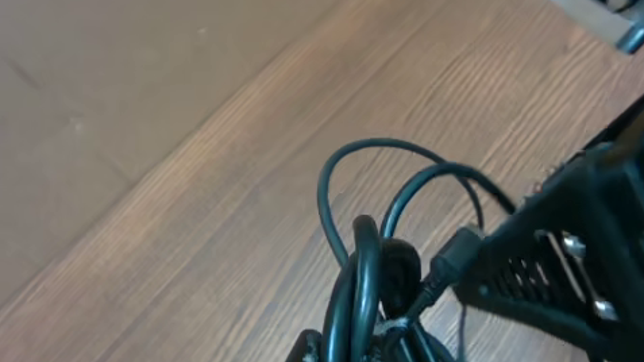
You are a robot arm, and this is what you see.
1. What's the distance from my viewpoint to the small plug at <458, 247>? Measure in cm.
16.6 cm
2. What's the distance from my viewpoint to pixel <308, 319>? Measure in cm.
43.3 cm
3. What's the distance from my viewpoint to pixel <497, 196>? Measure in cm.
46.0 cm
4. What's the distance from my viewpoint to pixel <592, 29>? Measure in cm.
13.7 cm
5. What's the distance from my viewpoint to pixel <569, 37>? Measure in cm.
58.3 cm
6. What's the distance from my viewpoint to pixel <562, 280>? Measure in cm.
13.1 cm
